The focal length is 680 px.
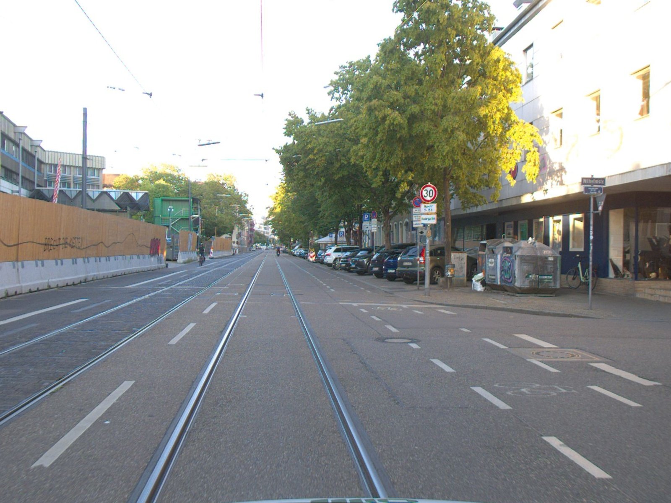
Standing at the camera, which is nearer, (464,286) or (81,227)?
(464,286)

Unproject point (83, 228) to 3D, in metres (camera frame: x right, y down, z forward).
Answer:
(-10.73, -0.94, 28.73)

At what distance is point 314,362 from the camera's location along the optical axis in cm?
903

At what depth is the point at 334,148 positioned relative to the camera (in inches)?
1378

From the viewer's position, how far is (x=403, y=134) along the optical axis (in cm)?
2277

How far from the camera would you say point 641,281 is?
2099cm

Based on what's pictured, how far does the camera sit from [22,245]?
22112 millimetres

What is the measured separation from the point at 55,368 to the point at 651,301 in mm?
16344

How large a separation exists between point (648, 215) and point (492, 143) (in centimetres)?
743

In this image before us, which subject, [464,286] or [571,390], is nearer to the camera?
[571,390]

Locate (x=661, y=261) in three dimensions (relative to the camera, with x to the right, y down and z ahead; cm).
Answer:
(1050, 32, 2196)

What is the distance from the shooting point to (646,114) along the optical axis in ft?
69.6

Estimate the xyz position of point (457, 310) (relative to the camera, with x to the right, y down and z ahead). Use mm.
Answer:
(3182, 1466, 17642)

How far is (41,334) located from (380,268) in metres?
24.8

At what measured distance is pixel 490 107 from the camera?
72.1 ft

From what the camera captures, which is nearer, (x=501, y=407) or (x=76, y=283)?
(x=501, y=407)

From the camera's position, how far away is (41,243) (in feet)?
77.8

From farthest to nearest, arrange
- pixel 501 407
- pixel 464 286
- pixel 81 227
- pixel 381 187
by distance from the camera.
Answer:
pixel 381 187 → pixel 81 227 → pixel 464 286 → pixel 501 407

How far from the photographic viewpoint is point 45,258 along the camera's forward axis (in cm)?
2418

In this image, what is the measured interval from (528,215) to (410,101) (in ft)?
27.7

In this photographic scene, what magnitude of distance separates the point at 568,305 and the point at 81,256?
20.2 metres

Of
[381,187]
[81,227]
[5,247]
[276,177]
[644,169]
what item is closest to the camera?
[644,169]

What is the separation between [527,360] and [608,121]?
1583cm
